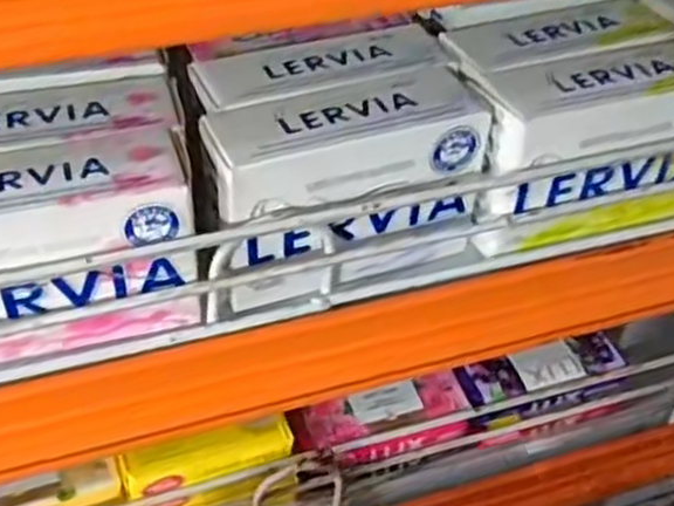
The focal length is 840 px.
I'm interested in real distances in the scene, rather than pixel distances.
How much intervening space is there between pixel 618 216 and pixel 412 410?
0.135 metres

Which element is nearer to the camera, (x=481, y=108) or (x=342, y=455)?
(x=481, y=108)

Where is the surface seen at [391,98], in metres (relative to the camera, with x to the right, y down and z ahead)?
(0.018, -0.052, 0.285)

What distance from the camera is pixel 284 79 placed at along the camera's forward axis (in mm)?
291

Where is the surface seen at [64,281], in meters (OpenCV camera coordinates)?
(-0.085, 0.009, 0.258)

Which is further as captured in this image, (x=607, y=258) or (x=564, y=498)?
(x=564, y=498)

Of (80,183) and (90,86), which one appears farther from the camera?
(90,86)

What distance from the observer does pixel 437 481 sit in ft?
1.413

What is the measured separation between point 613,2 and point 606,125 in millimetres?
80

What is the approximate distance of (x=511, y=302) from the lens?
348 mm

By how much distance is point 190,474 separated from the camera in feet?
1.175

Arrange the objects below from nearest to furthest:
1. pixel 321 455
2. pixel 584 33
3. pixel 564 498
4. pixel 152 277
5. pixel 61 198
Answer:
1. pixel 61 198
2. pixel 152 277
3. pixel 584 33
4. pixel 321 455
5. pixel 564 498

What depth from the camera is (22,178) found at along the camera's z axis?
24.3 centimetres

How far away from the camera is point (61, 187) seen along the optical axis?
0.242 metres

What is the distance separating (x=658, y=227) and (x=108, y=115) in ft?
0.730

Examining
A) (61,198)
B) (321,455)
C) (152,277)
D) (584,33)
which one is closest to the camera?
(61,198)

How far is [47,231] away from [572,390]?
0.274 m

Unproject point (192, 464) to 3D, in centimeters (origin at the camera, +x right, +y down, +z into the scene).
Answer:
(-6.2, 9.1, 35.8)

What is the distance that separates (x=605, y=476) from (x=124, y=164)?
0.384 metres

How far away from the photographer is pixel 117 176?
246mm

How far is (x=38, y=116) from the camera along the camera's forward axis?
10.54 inches

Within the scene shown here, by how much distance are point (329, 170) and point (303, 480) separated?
18.5 cm

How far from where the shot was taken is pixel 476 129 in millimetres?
287
